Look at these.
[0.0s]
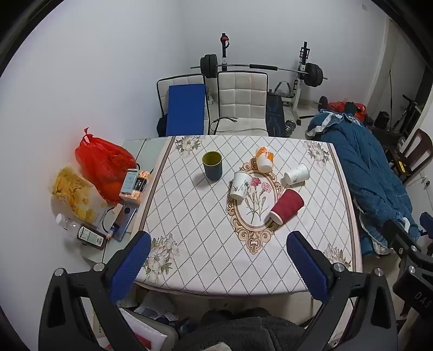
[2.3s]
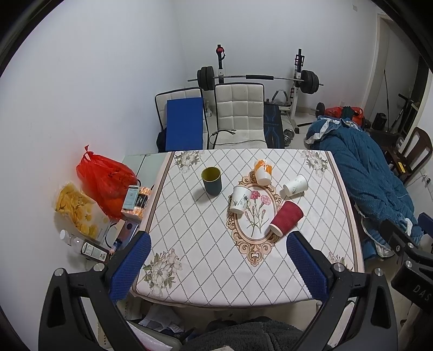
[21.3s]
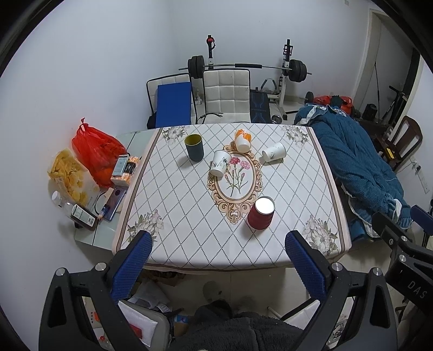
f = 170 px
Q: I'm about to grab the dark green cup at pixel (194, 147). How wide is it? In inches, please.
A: About 2.7 inches
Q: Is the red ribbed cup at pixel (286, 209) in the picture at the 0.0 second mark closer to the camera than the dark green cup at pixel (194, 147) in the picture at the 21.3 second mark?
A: Yes
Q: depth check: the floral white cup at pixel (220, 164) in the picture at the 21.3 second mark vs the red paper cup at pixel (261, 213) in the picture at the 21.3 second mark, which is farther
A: The floral white cup
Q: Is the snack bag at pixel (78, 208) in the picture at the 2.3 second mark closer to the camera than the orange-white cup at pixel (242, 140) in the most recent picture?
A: Yes
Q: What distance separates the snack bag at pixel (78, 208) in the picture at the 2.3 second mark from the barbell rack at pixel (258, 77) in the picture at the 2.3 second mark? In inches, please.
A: About 81.7 inches
